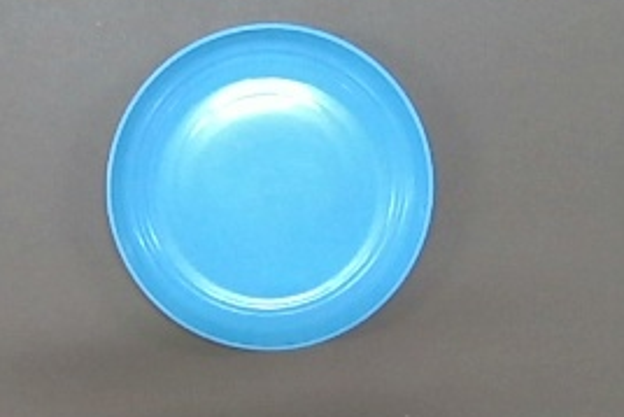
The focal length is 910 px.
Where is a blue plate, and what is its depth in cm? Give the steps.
Position in the image: (271, 187)
Opposite edges: (105, 187), (436, 187)
Size in the image = 436 - 105 = 331 px
True size ≈ 19.9 cm
Depth = focal length * true size / size in the image = 910 * 19.9 / 331 = 54.7 cm
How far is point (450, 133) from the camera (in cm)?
56.5
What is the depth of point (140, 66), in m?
0.56
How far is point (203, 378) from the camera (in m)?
0.59
